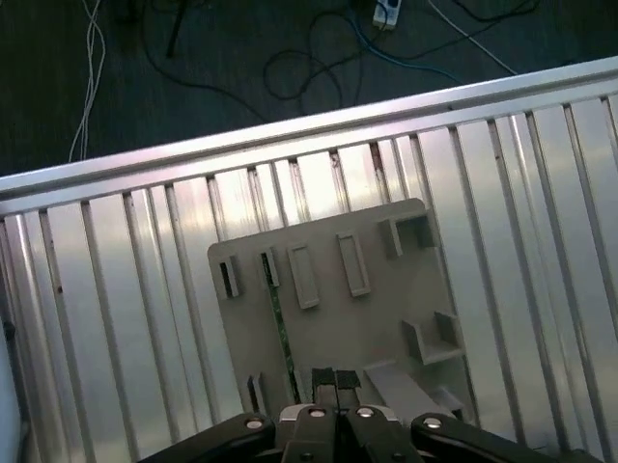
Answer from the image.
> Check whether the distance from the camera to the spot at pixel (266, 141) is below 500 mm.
yes
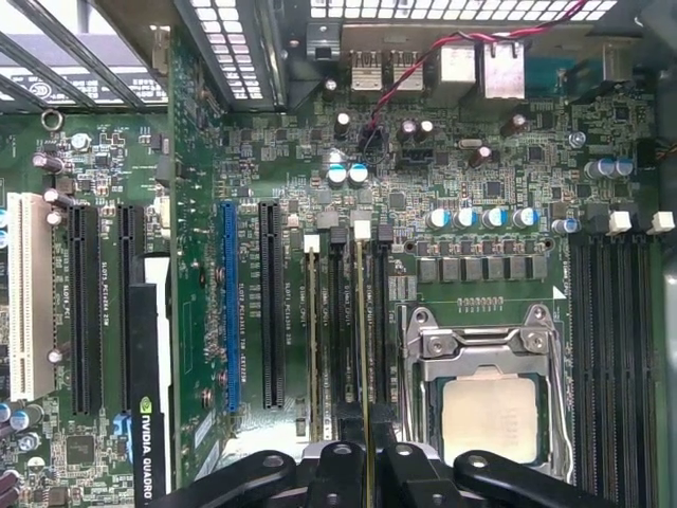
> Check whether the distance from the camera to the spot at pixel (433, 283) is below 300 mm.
yes
